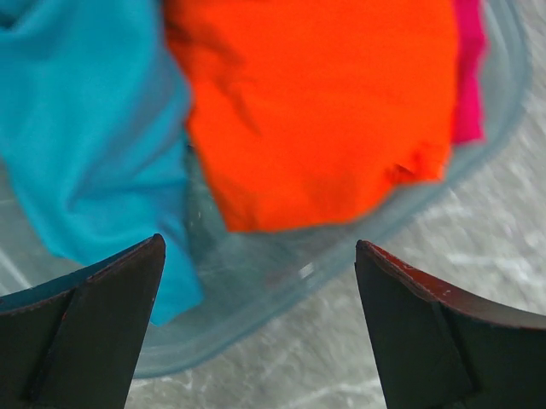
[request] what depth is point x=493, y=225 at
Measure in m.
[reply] about 0.31 m
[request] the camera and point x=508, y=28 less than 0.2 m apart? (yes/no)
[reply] no
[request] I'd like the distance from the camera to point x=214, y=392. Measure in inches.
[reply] about 11 in
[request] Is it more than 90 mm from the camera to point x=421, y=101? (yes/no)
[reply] yes
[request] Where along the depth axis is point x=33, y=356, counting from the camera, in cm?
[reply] about 7 cm
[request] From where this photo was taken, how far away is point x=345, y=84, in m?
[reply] about 0.21 m
